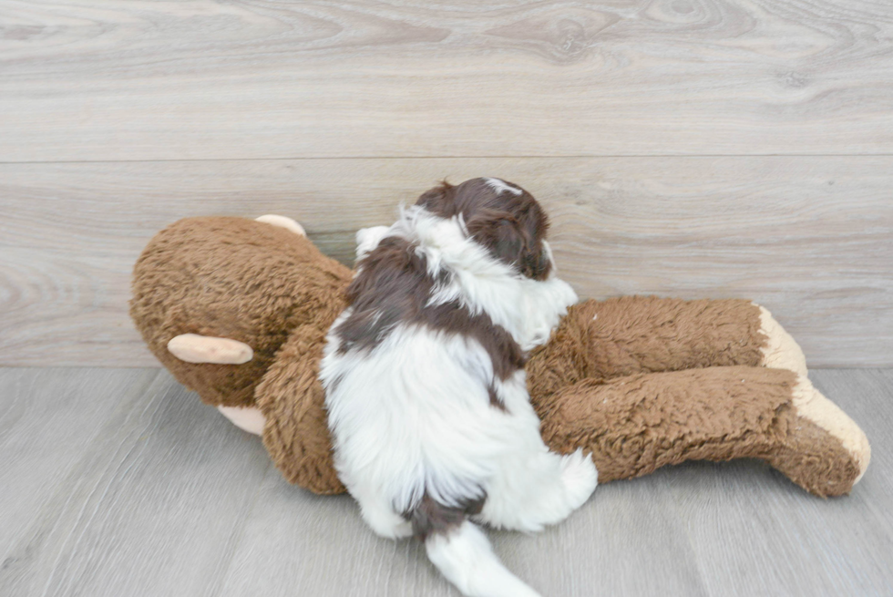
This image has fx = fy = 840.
Identify the one closer to the camera: the brown plush toy near (573, 380) or the spot at pixel (90, 356).
Of the brown plush toy near (573, 380) and the spot at pixel (90, 356), the lower depth value goes to the brown plush toy near (573, 380).

what depth is the spot at pixel (747, 428) at
A rough figure will do.
In camera coordinates, the spot at pixel (747, 428) has a depth of 57 cm.

Estimate the distance from the camera to the spot at pixel (655, 161). A rough figure will do.
The spot at pixel (655, 161) sits 64 cm from the camera.

